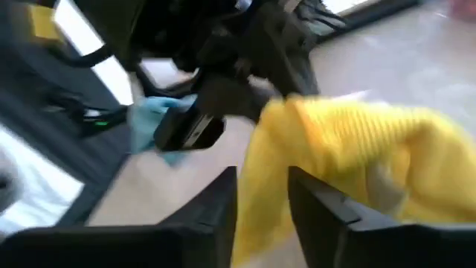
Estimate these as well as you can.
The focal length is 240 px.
the yellow towel seen at (407,170) alignment move from the tool axis (cm; positive means right and down) = (6.7, 0.0)
